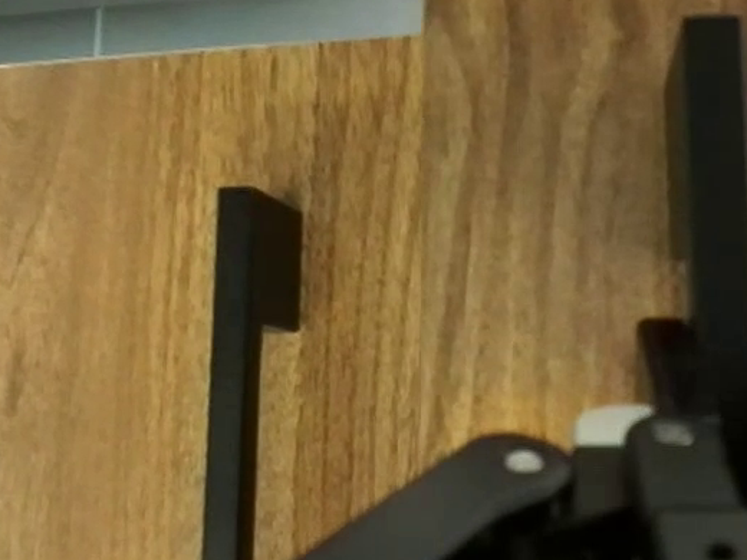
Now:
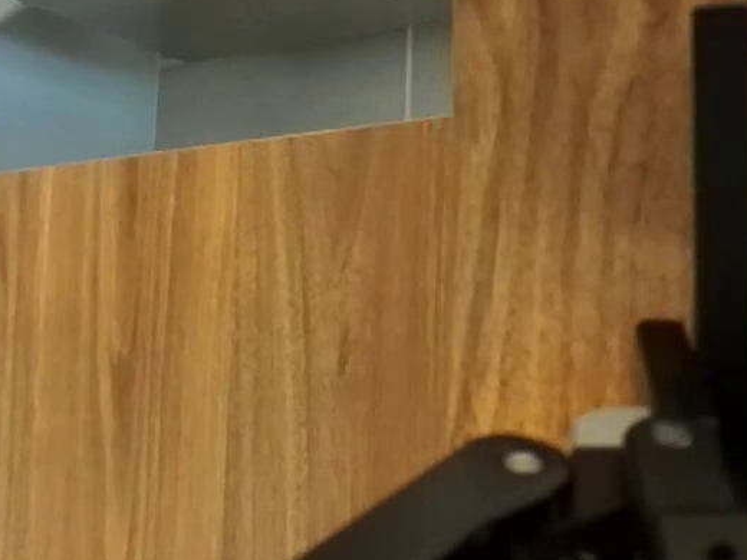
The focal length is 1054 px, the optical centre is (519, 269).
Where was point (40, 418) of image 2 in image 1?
out of view
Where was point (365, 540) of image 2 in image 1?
on the gripper
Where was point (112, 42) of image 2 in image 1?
out of view
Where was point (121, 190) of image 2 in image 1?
out of view
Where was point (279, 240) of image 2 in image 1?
out of view
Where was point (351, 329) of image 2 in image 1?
[28, 346]
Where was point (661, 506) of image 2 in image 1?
on the gripper
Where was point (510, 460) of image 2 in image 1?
on the gripper
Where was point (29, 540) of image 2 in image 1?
out of view
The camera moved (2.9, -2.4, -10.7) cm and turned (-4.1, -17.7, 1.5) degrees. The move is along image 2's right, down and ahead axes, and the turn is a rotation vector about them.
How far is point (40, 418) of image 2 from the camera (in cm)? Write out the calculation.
Same point in image 1: out of view, so can't triangulate
Depth by eye ≈ 51.1 cm
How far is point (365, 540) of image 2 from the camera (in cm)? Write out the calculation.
Same point in image 1: it moves with the camera, so can't triangulate
Depth by eye ≈ 10.5 cm
